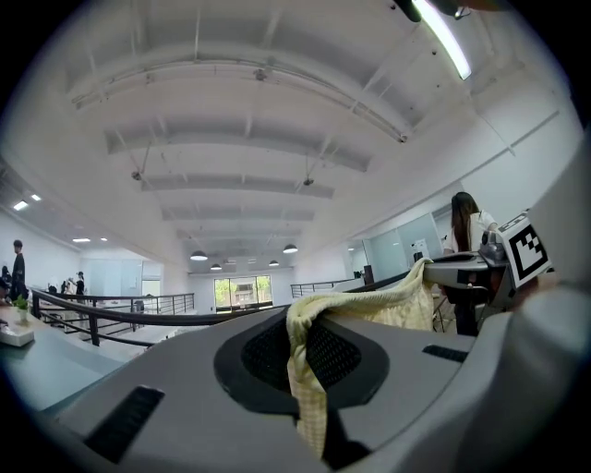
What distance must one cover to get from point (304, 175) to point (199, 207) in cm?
363.6

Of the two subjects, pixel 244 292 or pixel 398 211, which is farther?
pixel 244 292

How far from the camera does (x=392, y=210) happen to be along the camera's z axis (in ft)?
8.917

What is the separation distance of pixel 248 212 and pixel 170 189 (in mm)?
2656

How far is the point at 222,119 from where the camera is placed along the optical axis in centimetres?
179.6

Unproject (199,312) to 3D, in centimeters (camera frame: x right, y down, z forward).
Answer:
(-518.4, 406.3, 612.6)

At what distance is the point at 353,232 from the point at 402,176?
1972 millimetres

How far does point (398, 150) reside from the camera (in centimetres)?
236.8

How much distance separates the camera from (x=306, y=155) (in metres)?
2.710

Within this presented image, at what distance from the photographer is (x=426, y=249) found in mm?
3382

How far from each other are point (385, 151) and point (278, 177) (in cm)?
280.9

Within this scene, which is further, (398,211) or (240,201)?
(240,201)

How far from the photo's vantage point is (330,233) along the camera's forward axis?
195.12 inches

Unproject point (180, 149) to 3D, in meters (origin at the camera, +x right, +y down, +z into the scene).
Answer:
(-2.394, -1.837, 2.110)

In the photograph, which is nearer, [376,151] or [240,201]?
[376,151]

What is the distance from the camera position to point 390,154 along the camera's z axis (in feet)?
8.457

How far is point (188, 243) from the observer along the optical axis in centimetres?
556.3
